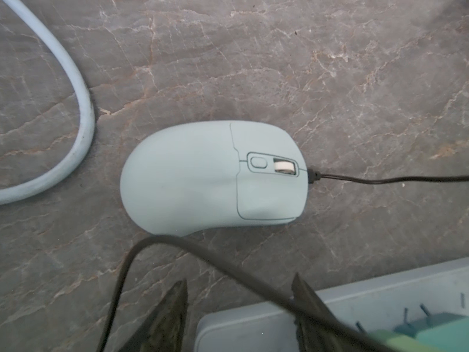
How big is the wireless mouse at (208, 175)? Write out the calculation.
Actual span ≈ 10.7 cm
Edges: (120, 187), (305, 164)
Span in pixels = √((305 − 120)² + (187 − 164)²) = 186 px
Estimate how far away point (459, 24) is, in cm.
24.2
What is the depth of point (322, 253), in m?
0.134
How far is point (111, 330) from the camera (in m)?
0.100
